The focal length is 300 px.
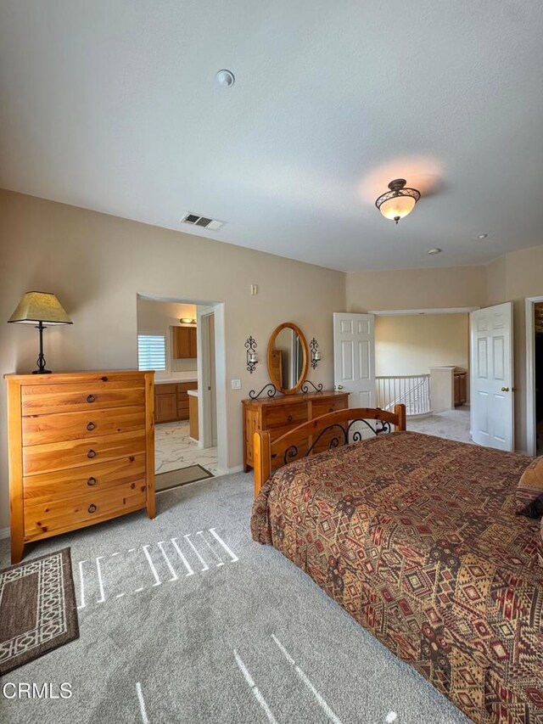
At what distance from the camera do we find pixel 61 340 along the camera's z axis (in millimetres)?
2785

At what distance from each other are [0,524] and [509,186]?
5.13 m

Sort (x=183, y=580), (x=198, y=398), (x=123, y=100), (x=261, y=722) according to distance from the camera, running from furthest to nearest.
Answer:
(x=198, y=398), (x=183, y=580), (x=123, y=100), (x=261, y=722)

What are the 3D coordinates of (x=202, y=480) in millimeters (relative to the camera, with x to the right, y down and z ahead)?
(-832, 1428, 3662)

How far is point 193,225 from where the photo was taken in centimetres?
333

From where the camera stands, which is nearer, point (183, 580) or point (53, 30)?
point (53, 30)

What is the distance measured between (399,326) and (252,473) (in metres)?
7.27

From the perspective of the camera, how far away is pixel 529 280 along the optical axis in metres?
4.20

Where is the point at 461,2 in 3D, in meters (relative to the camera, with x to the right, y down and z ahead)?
(0.77, -1.46, 1.23)

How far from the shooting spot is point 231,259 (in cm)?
390

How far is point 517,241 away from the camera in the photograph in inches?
155

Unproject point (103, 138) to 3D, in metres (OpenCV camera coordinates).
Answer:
(-1.09, -1.44, 1.97)

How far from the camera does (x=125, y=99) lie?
1.68 m

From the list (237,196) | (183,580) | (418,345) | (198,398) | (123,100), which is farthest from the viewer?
(418,345)

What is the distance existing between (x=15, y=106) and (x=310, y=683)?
332 centimetres

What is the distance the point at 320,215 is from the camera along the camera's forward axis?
3.10m

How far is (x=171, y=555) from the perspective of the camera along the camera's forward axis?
2.28 metres

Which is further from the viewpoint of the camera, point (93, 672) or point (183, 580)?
point (183, 580)

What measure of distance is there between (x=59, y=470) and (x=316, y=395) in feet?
10.1

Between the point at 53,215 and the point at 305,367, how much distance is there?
3390mm

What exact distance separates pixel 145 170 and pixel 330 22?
5.16 feet

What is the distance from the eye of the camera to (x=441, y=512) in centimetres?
156

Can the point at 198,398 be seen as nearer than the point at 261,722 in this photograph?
No
